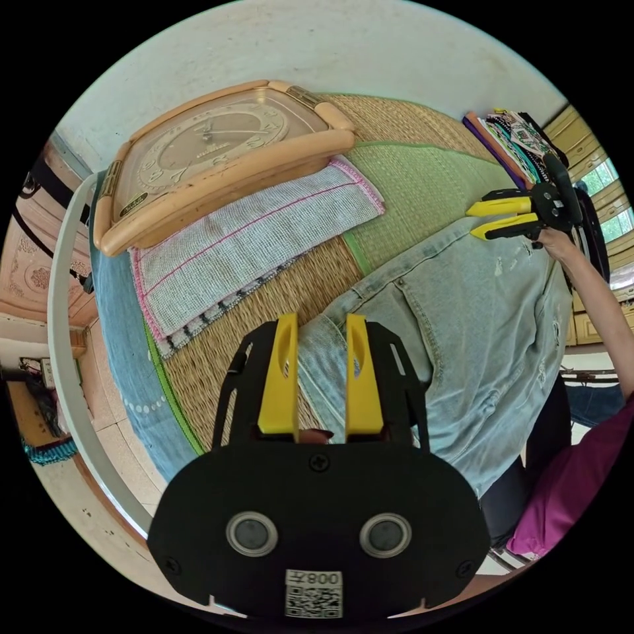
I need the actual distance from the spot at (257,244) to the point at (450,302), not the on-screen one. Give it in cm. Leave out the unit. 31.7
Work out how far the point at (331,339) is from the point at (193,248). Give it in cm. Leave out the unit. 23.0
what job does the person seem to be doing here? Handling or folding laundry with grippers.
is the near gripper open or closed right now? The near gripper is open, with a gap between its jaws.
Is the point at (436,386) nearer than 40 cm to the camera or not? yes
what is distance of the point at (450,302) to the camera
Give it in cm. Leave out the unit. 27.1
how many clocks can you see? There is one clock.
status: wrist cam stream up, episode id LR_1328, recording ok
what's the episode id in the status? LR_1328
